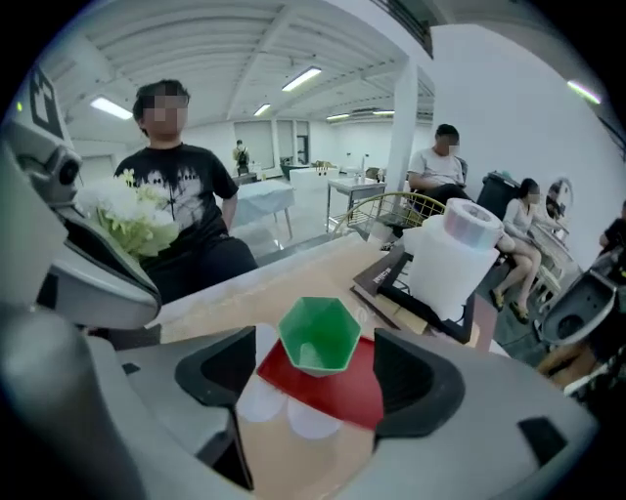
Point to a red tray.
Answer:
[337,395]

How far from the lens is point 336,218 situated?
221.5cm

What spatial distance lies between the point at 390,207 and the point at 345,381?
2372mm

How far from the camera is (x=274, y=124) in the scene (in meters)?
3.908

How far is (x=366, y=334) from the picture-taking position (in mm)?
191

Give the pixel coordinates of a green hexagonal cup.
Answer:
(319,337)

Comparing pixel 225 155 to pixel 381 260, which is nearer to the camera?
pixel 381 260

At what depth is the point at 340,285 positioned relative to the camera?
26.5cm

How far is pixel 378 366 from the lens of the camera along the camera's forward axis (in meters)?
0.069

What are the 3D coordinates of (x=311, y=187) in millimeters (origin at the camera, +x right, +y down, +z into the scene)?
(-58, -1783, 3754)

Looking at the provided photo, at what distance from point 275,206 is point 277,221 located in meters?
0.824

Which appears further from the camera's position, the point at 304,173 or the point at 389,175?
the point at 304,173

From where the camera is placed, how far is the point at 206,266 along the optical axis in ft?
1.455

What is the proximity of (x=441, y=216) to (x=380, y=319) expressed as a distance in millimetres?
171

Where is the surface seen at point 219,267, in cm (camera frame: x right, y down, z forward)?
(-32.4, 4.5, 45.7)

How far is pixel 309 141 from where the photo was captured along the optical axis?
467.0 cm

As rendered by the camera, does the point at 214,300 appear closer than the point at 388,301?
No

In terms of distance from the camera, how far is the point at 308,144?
4.750 m

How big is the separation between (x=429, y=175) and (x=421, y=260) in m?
1.407
